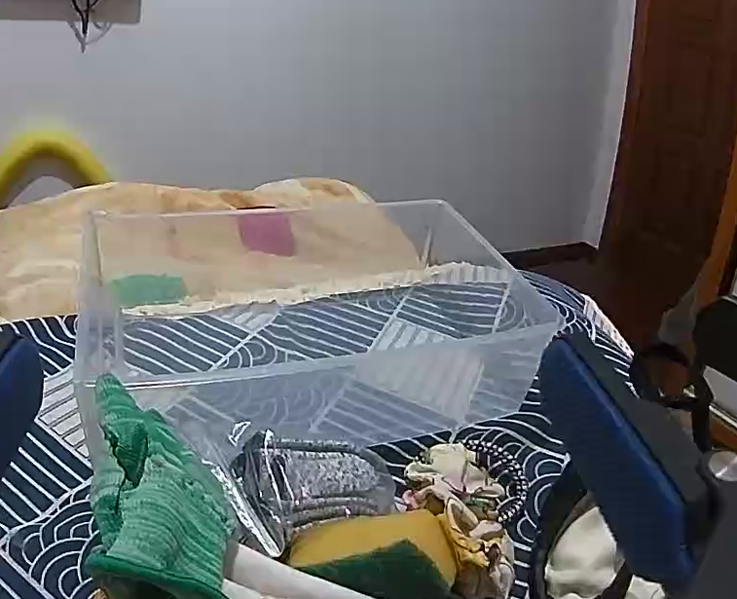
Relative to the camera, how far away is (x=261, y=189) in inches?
39.35

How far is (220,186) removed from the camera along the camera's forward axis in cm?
170.2

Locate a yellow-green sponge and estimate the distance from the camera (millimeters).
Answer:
[380,552], 215 millimeters

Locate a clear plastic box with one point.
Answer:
(312, 299)

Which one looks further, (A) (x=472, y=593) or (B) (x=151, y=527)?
(A) (x=472, y=593)

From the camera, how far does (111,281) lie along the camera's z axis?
14.80 inches

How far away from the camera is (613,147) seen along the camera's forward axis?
2.293 metres

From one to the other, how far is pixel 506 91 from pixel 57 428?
2.014 m

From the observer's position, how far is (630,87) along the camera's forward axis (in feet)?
7.074

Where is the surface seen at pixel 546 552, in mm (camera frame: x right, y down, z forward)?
(87, 125, 264)

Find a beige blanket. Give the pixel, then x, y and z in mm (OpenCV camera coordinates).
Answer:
(195, 241), at (-114, -37, 383)

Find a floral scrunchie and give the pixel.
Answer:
(472, 513)

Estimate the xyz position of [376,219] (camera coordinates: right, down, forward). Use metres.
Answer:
(0.006, -0.057, 0.425)

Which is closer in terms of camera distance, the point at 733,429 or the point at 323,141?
the point at 733,429

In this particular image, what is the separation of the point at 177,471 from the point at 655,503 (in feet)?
0.526

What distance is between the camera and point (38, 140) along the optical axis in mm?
1378

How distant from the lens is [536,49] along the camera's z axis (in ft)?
6.563

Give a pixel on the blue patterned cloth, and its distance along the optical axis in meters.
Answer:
(19,504), 0.249 meters

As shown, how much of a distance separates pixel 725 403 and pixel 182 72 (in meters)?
1.723

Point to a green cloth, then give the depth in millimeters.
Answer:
(156, 523), 169 millimeters

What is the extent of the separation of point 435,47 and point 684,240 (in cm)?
117.6

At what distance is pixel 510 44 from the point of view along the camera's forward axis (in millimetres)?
1937

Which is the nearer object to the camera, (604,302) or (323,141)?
(323,141)
